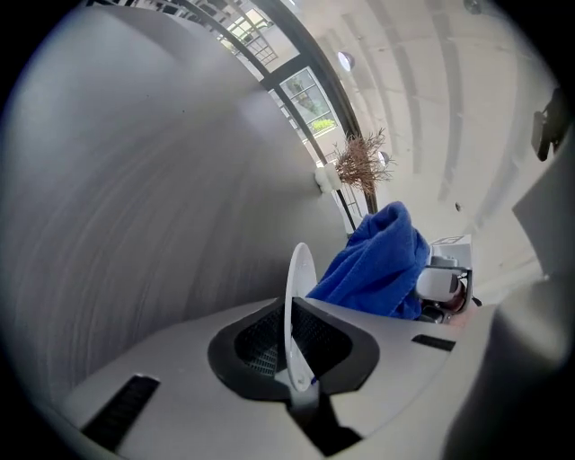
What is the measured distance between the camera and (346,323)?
0.063 meters

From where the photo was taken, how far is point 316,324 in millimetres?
74

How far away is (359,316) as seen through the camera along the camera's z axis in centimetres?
6.8

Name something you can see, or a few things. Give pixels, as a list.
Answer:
- cloth (380, 265)
- white plate (303, 273)

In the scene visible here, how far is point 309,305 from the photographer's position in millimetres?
86

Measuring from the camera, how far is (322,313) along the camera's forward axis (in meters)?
0.077

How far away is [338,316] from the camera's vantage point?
7.1 cm

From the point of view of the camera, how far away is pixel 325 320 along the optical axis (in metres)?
0.069

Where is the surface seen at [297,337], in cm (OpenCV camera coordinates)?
(0.8, 8.1, 8.9)

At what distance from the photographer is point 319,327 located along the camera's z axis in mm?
72
